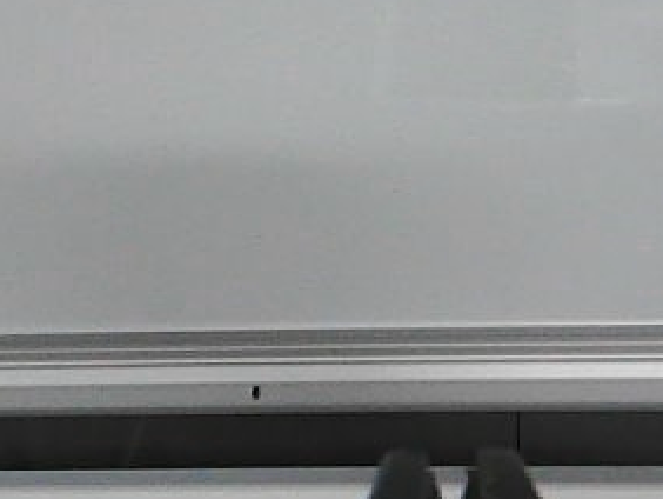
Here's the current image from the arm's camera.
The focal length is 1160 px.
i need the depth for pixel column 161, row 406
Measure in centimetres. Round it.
29 centimetres
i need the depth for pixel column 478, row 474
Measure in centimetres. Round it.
11 centimetres
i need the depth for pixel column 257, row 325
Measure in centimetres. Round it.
31 centimetres
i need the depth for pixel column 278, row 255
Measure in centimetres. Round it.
30 centimetres
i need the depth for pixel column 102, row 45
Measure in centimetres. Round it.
27 centimetres
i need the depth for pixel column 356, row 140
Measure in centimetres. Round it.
28 centimetres
